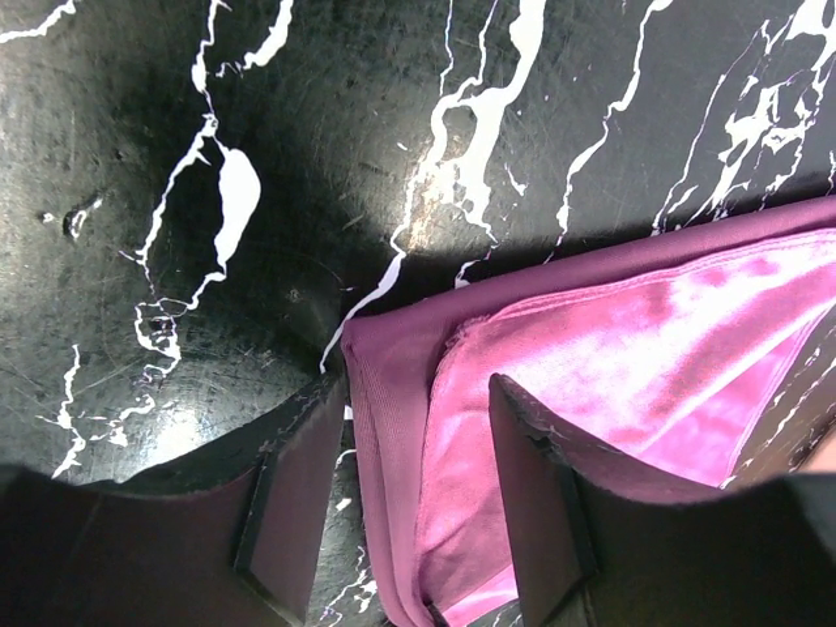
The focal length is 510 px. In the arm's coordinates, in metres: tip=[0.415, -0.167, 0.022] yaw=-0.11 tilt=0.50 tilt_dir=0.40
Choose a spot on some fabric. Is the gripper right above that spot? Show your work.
Fabric: pixel (660, 342)
Going straight down, the gripper lands at: (408, 377)
Offset right in the image ≈ 0.107 m
Offset up in the image ≈ -0.019 m (measured parallel to the ground, though from here the point appears above the landing spot)
Image right, in the arm's axes = (cos(yaw), sin(yaw)) = (cos(-0.11), sin(-0.11)) = (0.994, -0.110)
Image up, in the arm's axes = (-sin(yaw), cos(yaw)) = (0.110, 0.994)
Move = offset right × image right + offset up × image up = 0.107 × (0.994, -0.110) + (-0.019) × (0.110, 0.994) = (0.104, -0.031) m
Goal = tip + move = (0.415, -0.167) + (0.104, -0.031) = (0.519, -0.198) m
Distance to move = √(0.104² + (-0.031)²) = 0.109 m
Lined up (within 0.02 m)? 0.109 ≥ 0.02, so no
